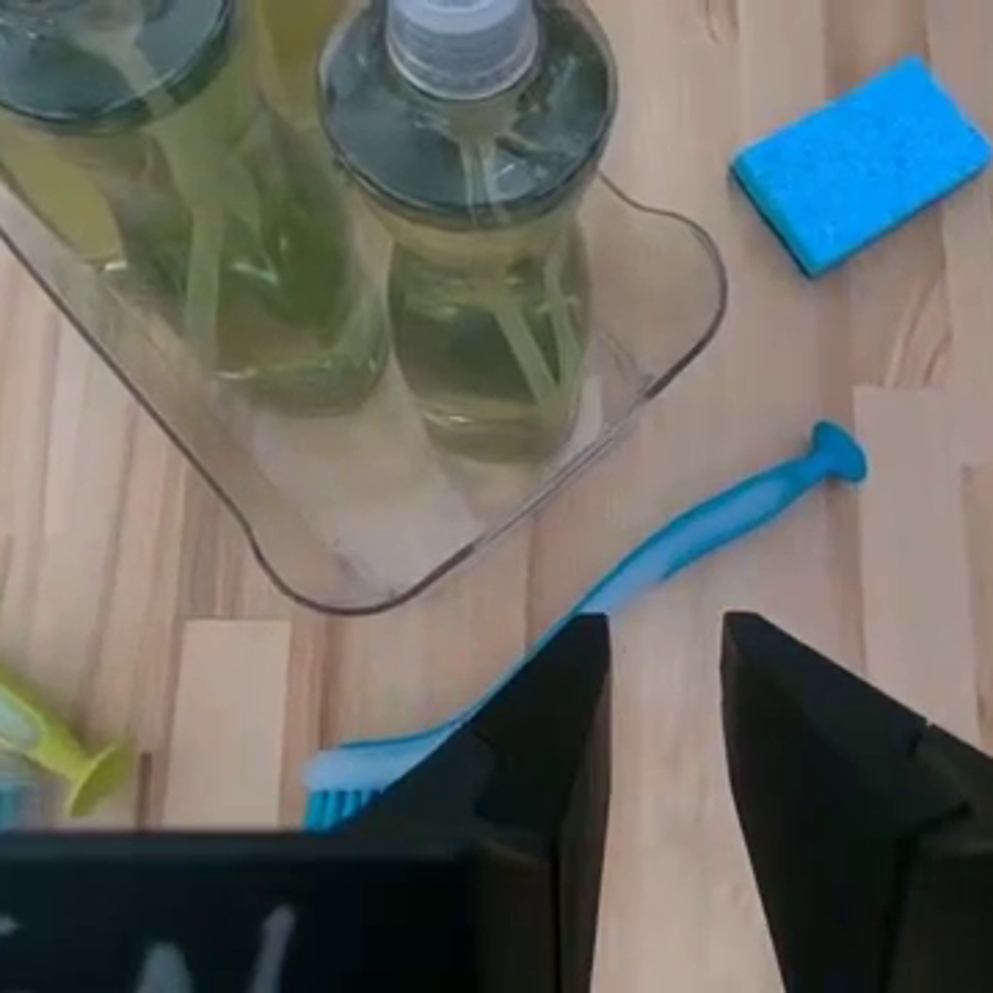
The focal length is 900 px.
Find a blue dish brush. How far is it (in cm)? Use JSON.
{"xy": [346, 776], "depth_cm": 31.6}
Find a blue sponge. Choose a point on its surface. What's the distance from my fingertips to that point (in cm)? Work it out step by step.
Where the fingertips would meet: pixel (672, 661), depth ≈ 11.0 cm
Blue sponge: pixel (886, 150), depth ≈ 39.4 cm
Forward = object depth - fingertip depth = 39.4 - 11.0 = 28.4 cm
Right of the fingertips ≈ 12.2 cm
Down from the fingertips ≈ -17.6 cm
Straight-line distance = √(forward² + right² + down²) = √(28.4² + 12.2² + (-17.6)²) = 35.6 cm
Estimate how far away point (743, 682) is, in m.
0.093
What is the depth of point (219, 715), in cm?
34.3
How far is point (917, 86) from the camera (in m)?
0.402
